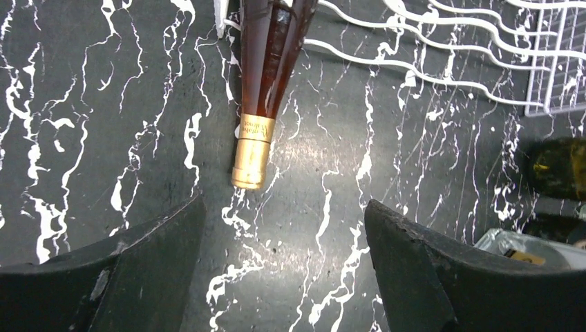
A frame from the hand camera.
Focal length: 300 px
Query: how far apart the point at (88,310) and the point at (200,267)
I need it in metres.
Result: Close to 0.234 m.
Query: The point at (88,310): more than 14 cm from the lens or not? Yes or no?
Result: No
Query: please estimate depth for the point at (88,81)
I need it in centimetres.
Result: It's roughly 26.0 cm from the lens.
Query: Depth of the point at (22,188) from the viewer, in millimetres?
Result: Around 253 mm.
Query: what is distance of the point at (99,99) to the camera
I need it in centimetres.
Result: Estimated at 26.3 cm.
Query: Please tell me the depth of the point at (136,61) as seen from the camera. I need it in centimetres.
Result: Maybe 26.8 cm.
